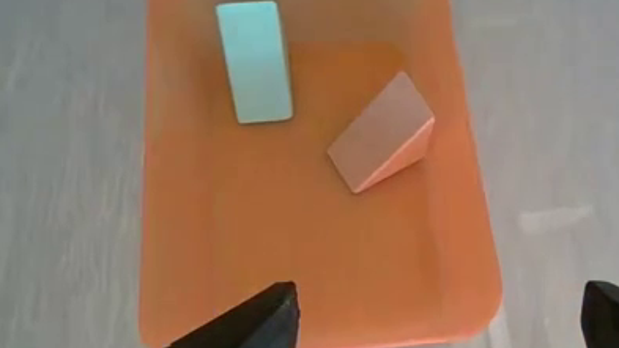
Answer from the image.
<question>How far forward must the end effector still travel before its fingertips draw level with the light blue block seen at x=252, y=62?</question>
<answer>around 0.168 m</answer>
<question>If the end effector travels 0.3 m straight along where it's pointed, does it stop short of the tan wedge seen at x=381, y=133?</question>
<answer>no</answer>
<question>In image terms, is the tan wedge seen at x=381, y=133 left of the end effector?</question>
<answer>yes</answer>
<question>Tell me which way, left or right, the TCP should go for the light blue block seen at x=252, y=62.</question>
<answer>left</answer>
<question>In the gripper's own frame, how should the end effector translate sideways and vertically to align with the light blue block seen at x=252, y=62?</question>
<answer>left: 0.077 m, then up: 0.042 m</answer>
